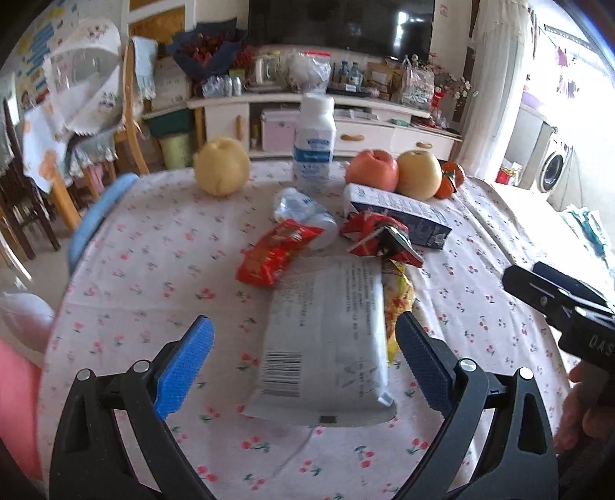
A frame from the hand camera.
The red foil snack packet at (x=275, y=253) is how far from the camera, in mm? 190
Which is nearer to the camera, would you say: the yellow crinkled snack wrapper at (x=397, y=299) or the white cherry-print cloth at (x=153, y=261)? yellow crinkled snack wrapper
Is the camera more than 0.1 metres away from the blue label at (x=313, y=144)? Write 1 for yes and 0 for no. 1
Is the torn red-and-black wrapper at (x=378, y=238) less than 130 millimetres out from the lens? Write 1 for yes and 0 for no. 0
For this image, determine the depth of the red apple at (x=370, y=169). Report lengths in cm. 28.5
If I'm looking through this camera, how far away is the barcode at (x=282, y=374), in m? 0.134
